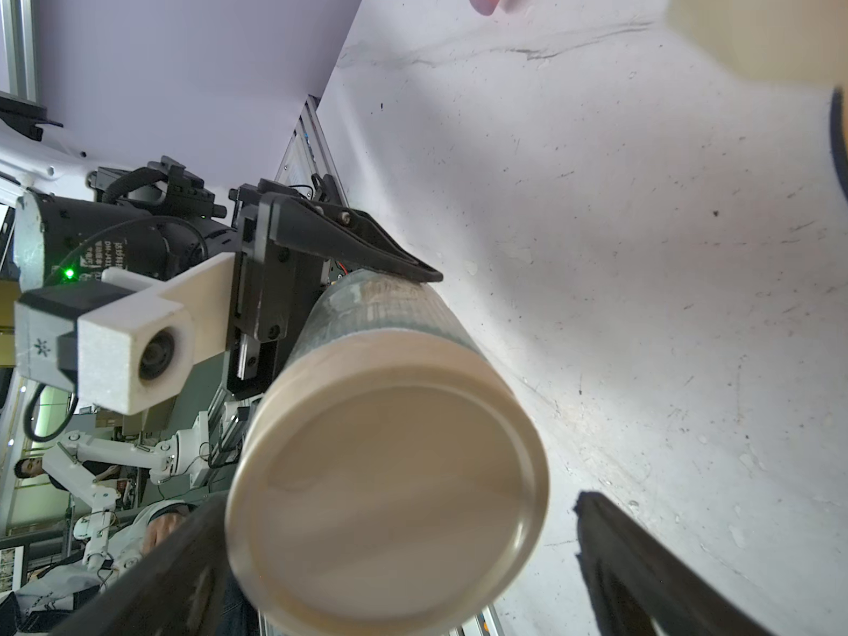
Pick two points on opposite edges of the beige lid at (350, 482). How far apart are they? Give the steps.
True span ≈ 7.5 cm
Edges: (234, 481), (548, 485)
Span in the image = sqrt((548 - 234)^2 + (485 - 481)^2) = 314 px
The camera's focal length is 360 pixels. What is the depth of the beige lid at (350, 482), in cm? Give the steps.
Distance = focal length * true span / span in the image = 360 * 7.5 / 314 = 8.6 cm
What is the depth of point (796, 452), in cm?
17.0
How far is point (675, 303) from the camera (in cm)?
21.1
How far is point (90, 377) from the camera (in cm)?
12.1
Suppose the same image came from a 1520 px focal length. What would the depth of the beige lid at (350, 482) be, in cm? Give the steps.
Distance = focal length * true span / span in the image = 1520 * 7.5 / 314 = 36.3 cm
